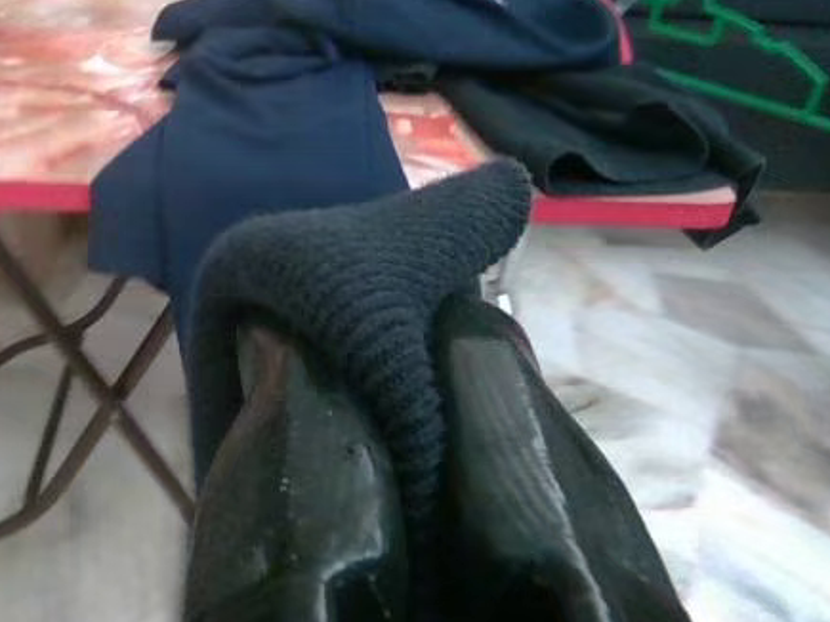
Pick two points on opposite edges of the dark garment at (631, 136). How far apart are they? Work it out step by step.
Real size ≈ 19.3 cm
Endpoints: (447, 98), (761, 163)
Apparent size = √((761 − 447)² + (163 − 98)²) = 321 px
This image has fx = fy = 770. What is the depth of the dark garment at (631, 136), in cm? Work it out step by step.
Distance from the camera = focal length × real size / apparent size = 770 × 19.3 / 321 = 46.3 cm
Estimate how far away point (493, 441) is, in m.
0.062
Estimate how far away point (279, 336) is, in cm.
7.4
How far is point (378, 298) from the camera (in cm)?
7.1
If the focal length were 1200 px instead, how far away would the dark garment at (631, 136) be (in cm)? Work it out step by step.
Distance from the camera = focal length × real size / apparent size = 1200 × 19.3 / 321 = 72.1 cm
